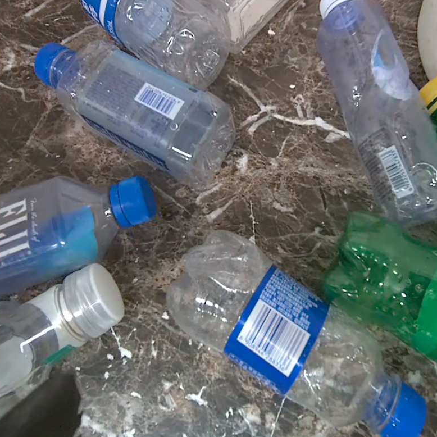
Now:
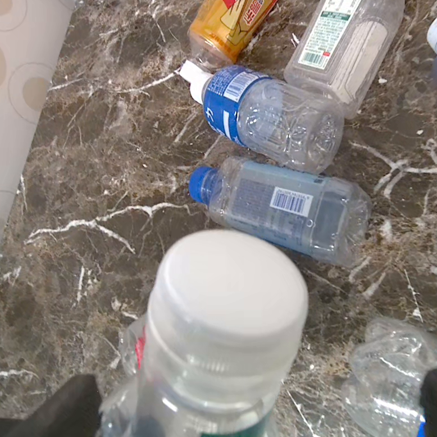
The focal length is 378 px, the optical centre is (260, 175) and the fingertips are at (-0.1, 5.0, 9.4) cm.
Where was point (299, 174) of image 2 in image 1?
[174, 79]
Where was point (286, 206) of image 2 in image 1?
[153, 104]
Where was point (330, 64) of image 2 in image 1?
out of view
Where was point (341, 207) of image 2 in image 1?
[209, 121]
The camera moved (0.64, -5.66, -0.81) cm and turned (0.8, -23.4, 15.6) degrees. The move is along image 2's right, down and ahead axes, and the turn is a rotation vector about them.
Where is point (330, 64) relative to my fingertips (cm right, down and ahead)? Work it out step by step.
Same point in image 1: out of view, so can't triangulate
Depth by eye ≈ 28.6 cm
Right of the camera ≈ 5.3 cm
Down from the camera ≈ -7.9 cm
Offset = (right, down, depth) - fingertips = (5.3, -7.9, 28.6) - (-0.1, 5.0, 9.4) = (5.4, -12.9, 19.2) cm
If I closed now, would that point be between the fingertips? no
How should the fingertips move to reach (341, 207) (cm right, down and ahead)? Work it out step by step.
Same point in image 1: (209, 121)
Lens distortion: small
With the camera's turn undone = (209, 121) rotated by (-0.8, 23.4, -15.6) degrees = (352, 120)
Shift in y = 120 - 207 = -87 px
Pixels from centre = 120 - 175 = -55 px
Depth = (focal length * move down - pixels from centre * move ahead) / shift = (378 * (-5.66) - (-55) * (-0.81)) / (-87) = (-2139.48 - 44.55) / (-87) = -2184.03 / (-87) = 25.1 cm
Right of the camera = (x - centre x) * depth / focal length = (341 - 260) * 25.1 / 378 = 5.4 cm
Down from the camera = (y - centre y) * depth / focal length = (207 - 175) * 25.1 / 378 = 2.1 cm
Offset = (right, down, depth) - fingertips = (5.4, 2.1, 25.1) - (-0.1, 5.0, 9.4) = (5.5, -2.9, 15.7) cm
If I closed now, would that point be between the fingertips? no
